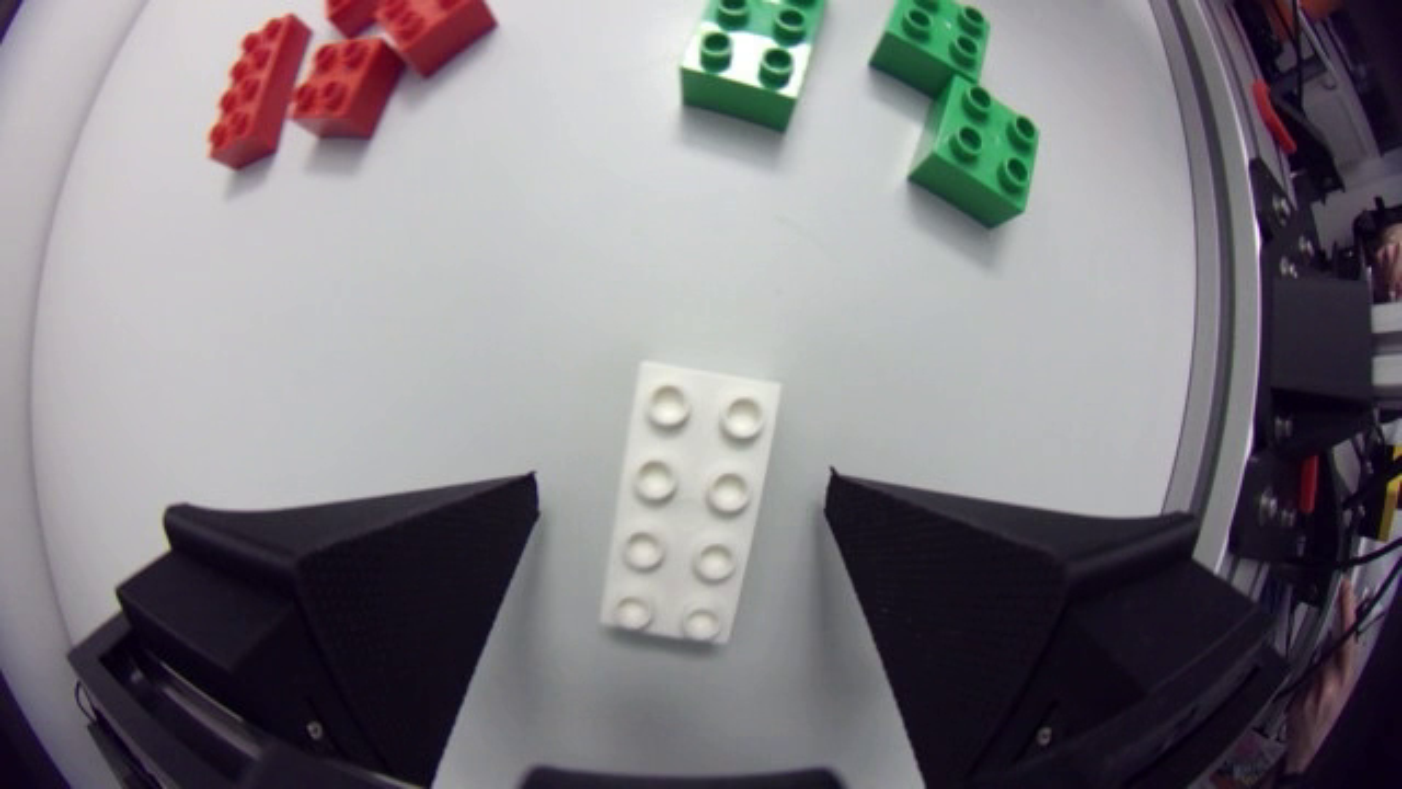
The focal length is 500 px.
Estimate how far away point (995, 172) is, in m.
0.11
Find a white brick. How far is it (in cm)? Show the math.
Location: (699, 546)
Endpoints: (616, 492), (756, 516)
Span in the image = √((756 − 616)² + (516 − 492)²) = 142 px
Actual span ≈ 3.1 cm
Distance from the camera = focal length × actual span / span in the image = 500 × 3.1 / 142 = 10.9 cm
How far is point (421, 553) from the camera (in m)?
0.07
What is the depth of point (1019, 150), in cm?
10.5
